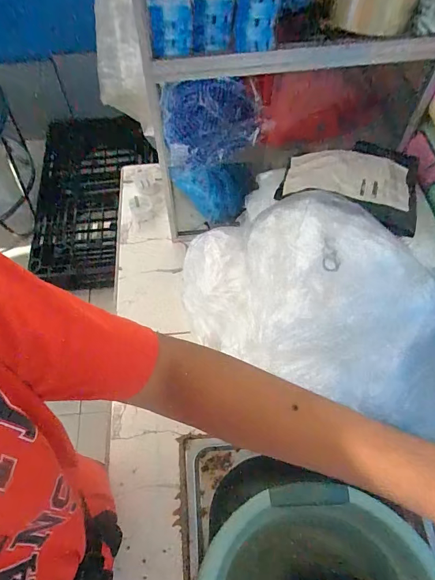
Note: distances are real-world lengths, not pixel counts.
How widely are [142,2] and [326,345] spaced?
0.472 m

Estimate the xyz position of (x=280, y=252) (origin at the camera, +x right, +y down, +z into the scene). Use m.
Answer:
(0.078, -0.036, 0.477)

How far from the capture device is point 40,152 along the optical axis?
222.6cm

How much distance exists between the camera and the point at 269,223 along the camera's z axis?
520 millimetres

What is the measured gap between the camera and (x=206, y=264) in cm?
59.2

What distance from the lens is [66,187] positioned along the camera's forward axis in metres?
2.119

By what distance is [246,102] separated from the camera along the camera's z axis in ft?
2.440

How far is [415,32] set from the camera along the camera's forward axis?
60.2 cm

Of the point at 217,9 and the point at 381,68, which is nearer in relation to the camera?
the point at 217,9

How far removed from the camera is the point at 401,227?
1.768 ft

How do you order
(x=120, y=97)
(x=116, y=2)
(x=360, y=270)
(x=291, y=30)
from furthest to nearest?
(x=120, y=97), (x=116, y=2), (x=291, y=30), (x=360, y=270)

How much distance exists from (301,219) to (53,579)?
0.464 meters

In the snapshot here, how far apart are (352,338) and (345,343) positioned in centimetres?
1.1

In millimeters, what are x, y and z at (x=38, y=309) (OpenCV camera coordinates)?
(-121, 18, 242)

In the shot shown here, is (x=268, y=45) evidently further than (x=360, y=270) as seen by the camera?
Yes

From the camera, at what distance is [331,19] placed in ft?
2.003

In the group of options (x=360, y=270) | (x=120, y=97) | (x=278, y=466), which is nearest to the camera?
(x=360, y=270)

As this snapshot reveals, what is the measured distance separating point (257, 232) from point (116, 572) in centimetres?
51.7

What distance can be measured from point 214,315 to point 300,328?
0.187 meters

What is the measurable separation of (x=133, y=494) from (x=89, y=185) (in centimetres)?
188.9

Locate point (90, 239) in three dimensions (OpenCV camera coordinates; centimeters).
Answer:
(-63.5, -20.8, 187.1)

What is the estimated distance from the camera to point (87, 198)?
6.806ft

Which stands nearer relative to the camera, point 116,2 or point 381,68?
point 381,68
